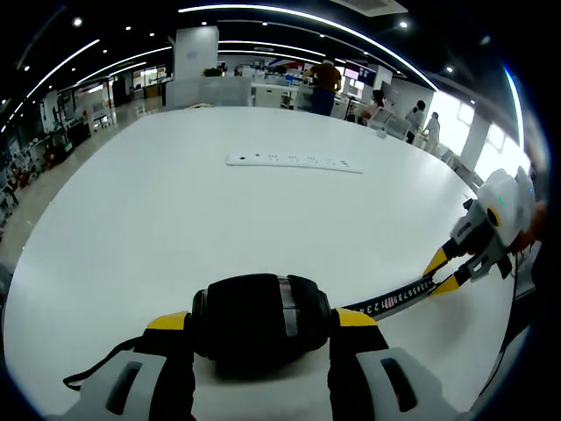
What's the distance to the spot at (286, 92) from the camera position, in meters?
Approx. 2.938 meters
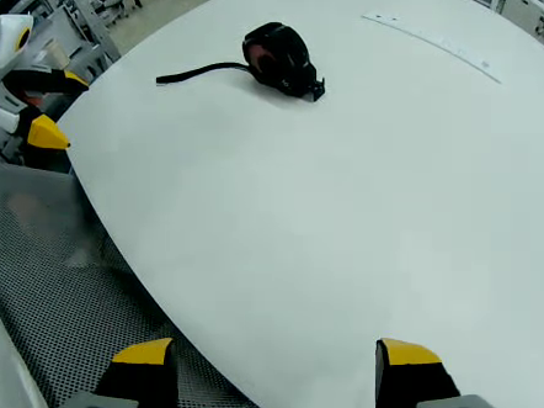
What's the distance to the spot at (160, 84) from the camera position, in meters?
Approx. 0.386 meters
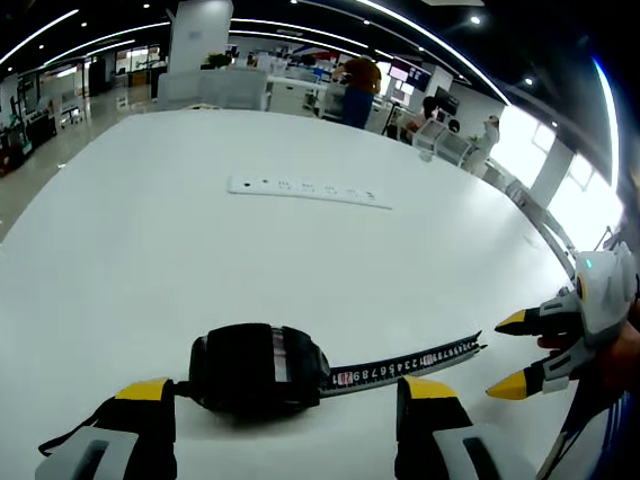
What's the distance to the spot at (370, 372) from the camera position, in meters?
Approx. 0.189 meters
